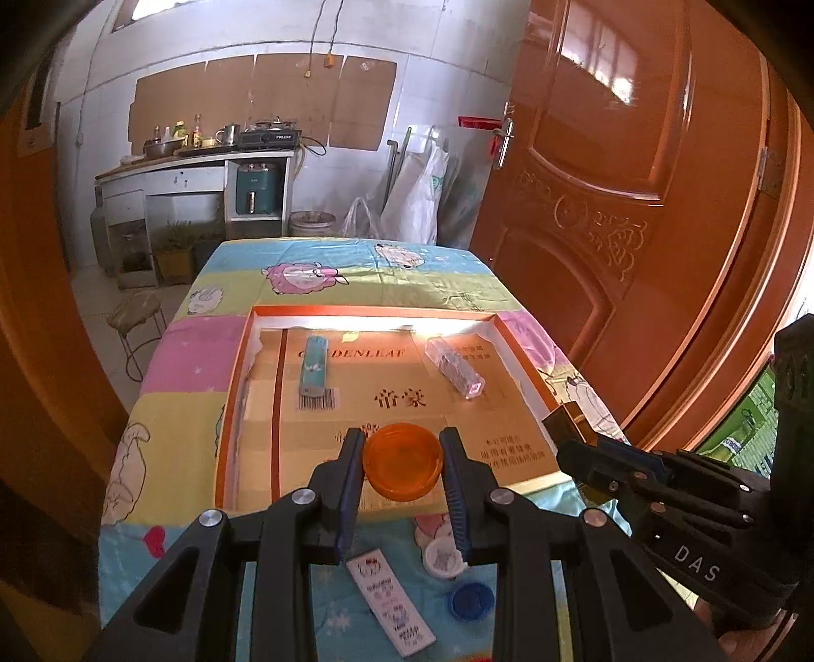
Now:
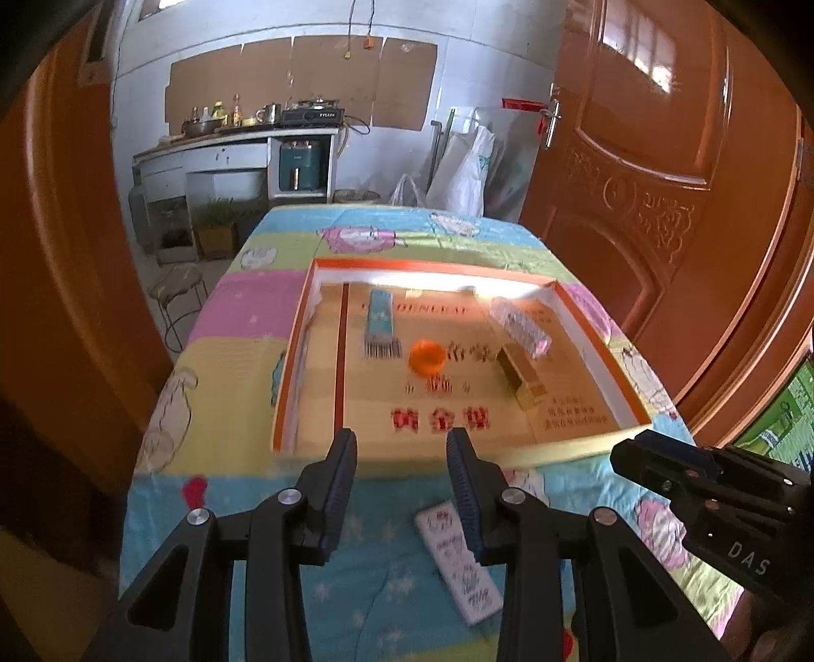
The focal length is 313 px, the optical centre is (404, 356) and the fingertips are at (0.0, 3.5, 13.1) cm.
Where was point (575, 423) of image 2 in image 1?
[509, 463]
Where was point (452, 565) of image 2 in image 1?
[382, 605]
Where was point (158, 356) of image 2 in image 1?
[111, 405]
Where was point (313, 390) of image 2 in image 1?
[251, 442]
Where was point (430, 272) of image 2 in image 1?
[366, 316]
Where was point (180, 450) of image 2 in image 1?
[139, 501]
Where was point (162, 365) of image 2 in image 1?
[115, 415]
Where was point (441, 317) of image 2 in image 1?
[376, 362]
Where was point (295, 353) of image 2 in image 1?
[234, 406]
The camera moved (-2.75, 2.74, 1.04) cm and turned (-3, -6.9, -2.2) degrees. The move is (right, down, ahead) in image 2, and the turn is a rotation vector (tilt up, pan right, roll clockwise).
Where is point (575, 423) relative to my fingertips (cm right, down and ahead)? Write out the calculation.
Match in image 1: (509, 463)
Lens distortion: large, but it has little effect on this depth
Without the rotation = (509, 463) rotated by (3, 6.9, 2.2) degrees = (547, 454)
Disparity in y = 454 - 423 = 31 px
Pixels from centre = 454 - 356 = 98 px
Depth = (focal length * move down - pixels from centre * move ahead) / disparity = (313 * 2.74 - 98 * 1.04) / 31 = (857.62 - 101.92) / 31 = 755.7 / 31 = 24.4 cm
Right of the camera ≈ 15.2 cm
Down from the camera ≈ 5.9 cm
From the fingertips = (right, down, depth) - fingertips = (15.2, 5.9, 24.4) - (0.0, 3.5, 13.1) = (15.2, 2.4, 11.3) cm
Is that point where the fingertips would close? no
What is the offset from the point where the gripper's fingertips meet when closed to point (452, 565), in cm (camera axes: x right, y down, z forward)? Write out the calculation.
Match in image 1: (382, 605)
Lens distortion: too large to triangulate
Depth by eye ≈ 14.5 cm
Right of the camera ≈ 2.7 cm
Down from the camera ≈ 11.7 cm
From the fingertips = (right, down, depth) - fingertips = (2.7, 11.7, 14.5) - (0.0, 3.5, 13.1) = (2.7, 8.2, 1.4) cm
Is that point where the fingertips would close? no
